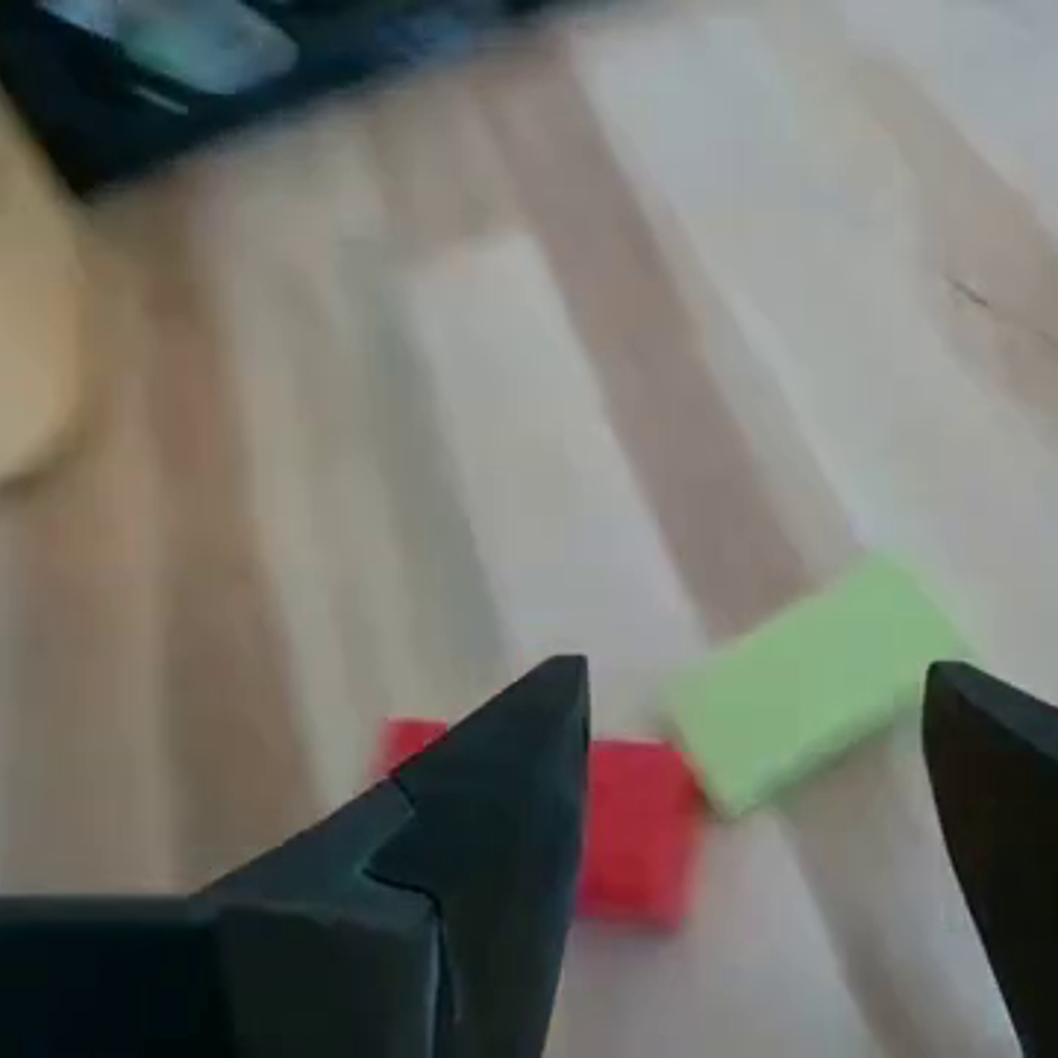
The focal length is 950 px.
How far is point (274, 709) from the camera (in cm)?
23.5
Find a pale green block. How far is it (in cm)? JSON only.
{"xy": [818, 677], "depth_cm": 20.0}
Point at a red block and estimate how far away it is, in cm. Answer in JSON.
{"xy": [642, 789], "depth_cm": 18.1}
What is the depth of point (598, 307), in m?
0.286
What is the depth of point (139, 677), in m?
0.248
